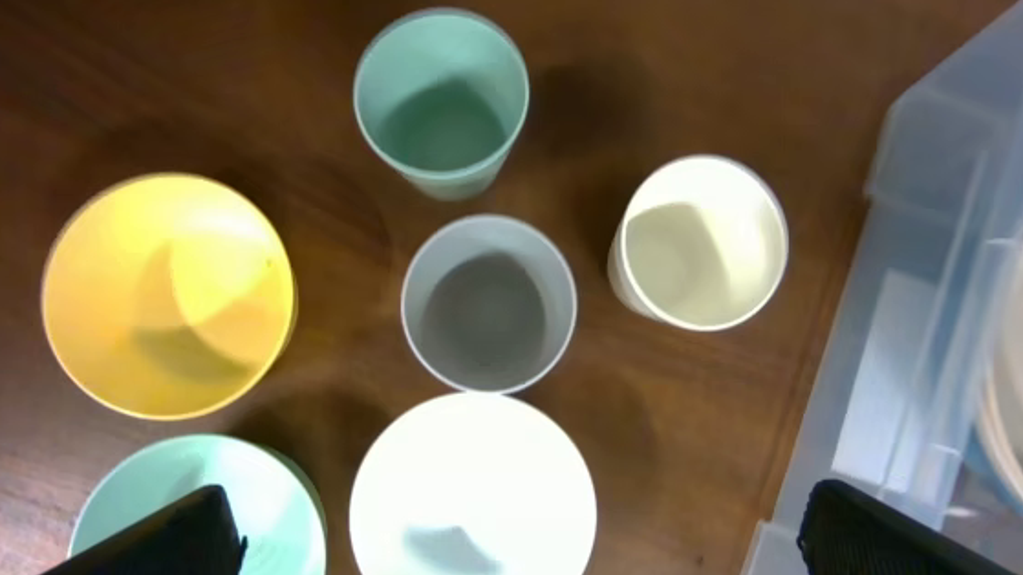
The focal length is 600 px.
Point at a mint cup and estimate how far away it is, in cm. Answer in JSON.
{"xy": [441, 77], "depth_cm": 31.1}
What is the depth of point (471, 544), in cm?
32.8
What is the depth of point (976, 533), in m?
0.344
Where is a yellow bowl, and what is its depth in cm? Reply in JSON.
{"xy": [169, 312], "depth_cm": 32.8}
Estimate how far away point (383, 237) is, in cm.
34.2
